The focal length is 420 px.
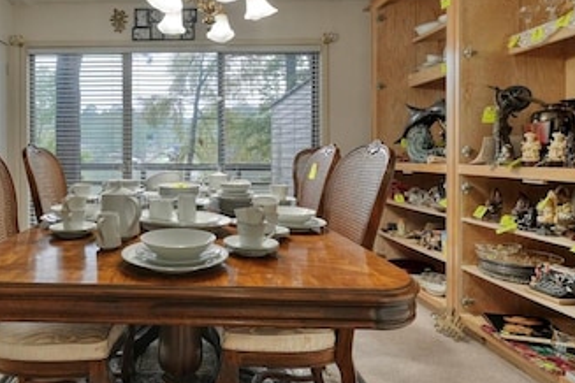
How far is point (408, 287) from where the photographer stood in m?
0.96

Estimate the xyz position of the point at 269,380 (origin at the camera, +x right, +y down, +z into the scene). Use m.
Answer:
(-0.12, 0.81, 1.96)

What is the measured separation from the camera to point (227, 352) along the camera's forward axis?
1.23m

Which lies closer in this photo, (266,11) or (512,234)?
(266,11)

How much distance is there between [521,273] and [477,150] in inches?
26.6

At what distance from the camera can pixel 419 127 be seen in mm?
3209

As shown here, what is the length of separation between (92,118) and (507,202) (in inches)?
120

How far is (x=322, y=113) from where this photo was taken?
3770 millimetres

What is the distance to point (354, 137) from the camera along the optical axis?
3.88 meters

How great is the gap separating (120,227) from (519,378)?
193 centimetres

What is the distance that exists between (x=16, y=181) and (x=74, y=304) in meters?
3.17

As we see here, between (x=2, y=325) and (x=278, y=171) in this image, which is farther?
(x=278, y=171)

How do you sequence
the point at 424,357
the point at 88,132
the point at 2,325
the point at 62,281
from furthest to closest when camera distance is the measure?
the point at 88,132, the point at 424,357, the point at 2,325, the point at 62,281

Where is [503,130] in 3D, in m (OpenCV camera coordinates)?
(1.03, -0.33, 2.50)

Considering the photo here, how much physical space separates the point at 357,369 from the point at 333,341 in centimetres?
88

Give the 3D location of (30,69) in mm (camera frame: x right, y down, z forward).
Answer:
(-2278, -1086, 3239)

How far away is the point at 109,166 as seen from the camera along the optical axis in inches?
137

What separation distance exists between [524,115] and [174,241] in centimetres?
233

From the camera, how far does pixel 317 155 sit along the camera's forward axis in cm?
221

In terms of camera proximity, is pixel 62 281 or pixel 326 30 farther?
pixel 326 30

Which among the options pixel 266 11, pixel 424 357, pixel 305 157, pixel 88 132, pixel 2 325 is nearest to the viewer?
pixel 2 325

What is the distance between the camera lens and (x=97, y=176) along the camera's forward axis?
349 cm

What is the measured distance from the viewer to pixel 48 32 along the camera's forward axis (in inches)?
127
